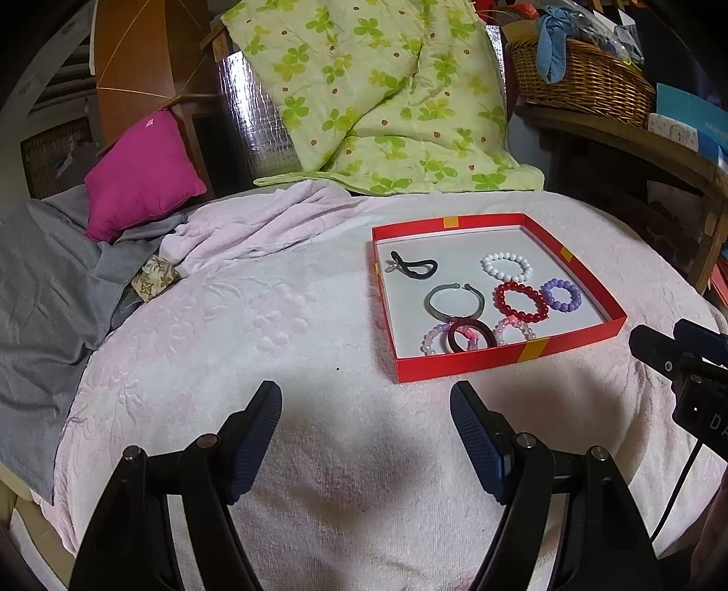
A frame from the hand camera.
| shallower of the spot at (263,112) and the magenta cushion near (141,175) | the magenta cushion near (141,175) |
